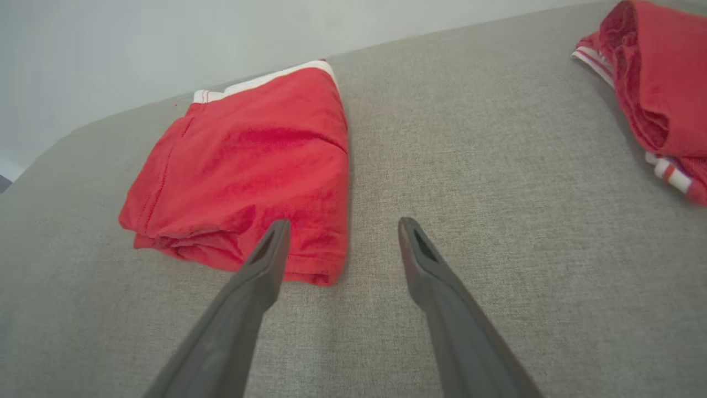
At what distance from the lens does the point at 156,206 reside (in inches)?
7.37

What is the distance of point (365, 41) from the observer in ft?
1.68

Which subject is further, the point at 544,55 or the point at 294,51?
the point at 294,51

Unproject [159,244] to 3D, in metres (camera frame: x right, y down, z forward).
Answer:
(-0.135, 0.018, 0.184)

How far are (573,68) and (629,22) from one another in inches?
1.84

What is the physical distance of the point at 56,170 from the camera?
34.7 cm

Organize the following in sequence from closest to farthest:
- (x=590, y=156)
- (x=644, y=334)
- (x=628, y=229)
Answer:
(x=644, y=334), (x=628, y=229), (x=590, y=156)

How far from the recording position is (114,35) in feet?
1.70

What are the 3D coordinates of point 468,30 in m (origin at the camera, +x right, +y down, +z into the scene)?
(0.137, -0.229, 0.324)

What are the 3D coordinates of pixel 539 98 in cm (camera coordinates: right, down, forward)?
(14.4, -9.5, 21.0)

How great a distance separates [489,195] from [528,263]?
4.7cm

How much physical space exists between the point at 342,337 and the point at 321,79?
18.6cm

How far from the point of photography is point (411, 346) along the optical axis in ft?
0.46

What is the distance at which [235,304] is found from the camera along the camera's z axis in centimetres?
7.1

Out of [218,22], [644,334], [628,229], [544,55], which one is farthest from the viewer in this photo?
[218,22]

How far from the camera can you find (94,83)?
0.59m

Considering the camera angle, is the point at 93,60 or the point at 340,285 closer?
the point at 340,285

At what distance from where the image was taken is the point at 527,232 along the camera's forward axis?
0.507 ft

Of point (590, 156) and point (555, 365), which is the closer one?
point (555, 365)

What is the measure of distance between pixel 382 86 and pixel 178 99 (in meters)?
0.32

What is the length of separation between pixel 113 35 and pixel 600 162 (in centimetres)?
80.6

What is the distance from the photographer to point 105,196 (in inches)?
10.76

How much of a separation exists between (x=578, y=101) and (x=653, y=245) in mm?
121
